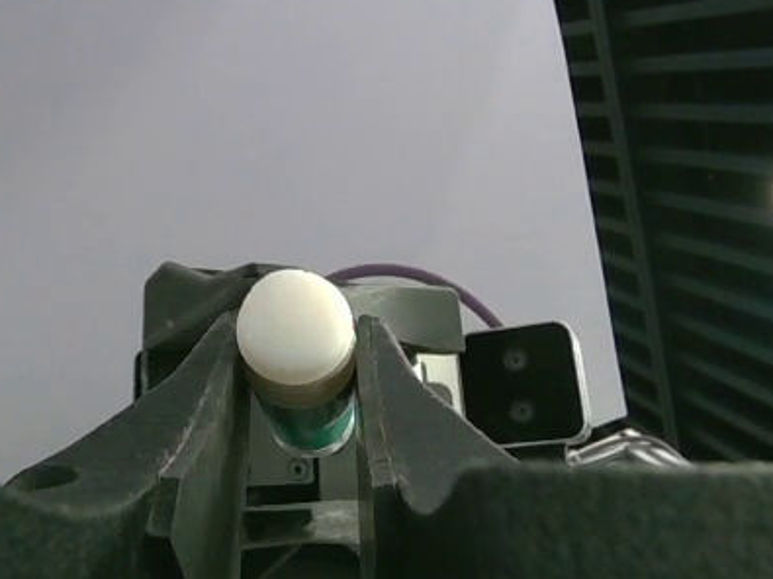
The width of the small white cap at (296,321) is 0.020 m.
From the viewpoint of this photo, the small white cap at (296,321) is 0.129 m away.
